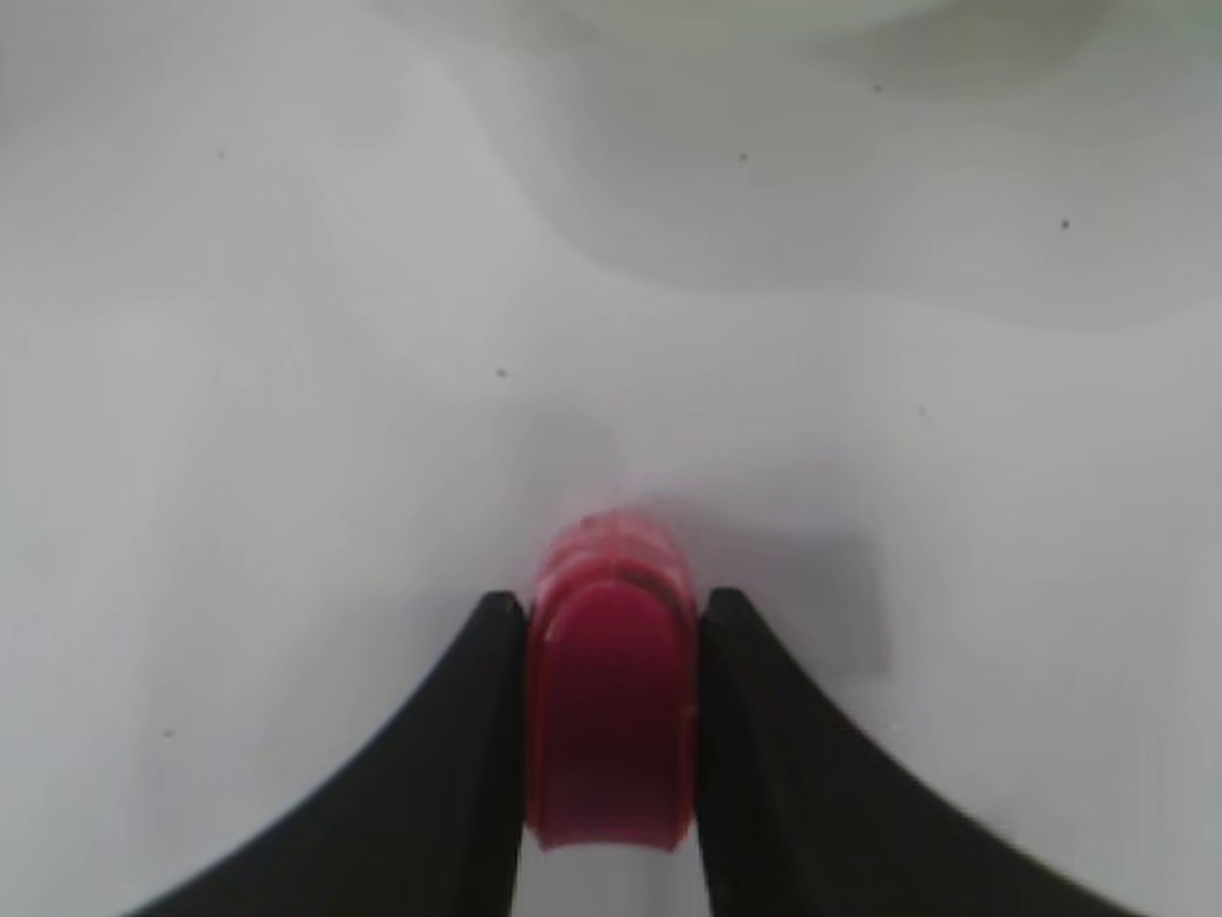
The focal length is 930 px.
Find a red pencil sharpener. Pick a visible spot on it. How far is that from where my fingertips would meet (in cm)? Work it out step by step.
Where the fingertips would meet: pixel (605, 618), depth ~ 12.1 cm
Red pencil sharpener: pixel (611, 736), depth ~ 10.4 cm
Ahead = object depth - fingertip depth = 10.4 - 12.1 = -1.7 cm
Right of the fingertips ~ 0.1 cm
Down from the fingertips ~ 0.9 cm
Straight-line distance = sqrt(ahead**2 + right**2 + down**2) = sqrt((-1.7)**2 + 0.1**2 + 0.9**2) = 1.9 cm
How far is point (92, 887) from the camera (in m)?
0.14
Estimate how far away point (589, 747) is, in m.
0.10
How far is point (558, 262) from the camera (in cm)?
13.2
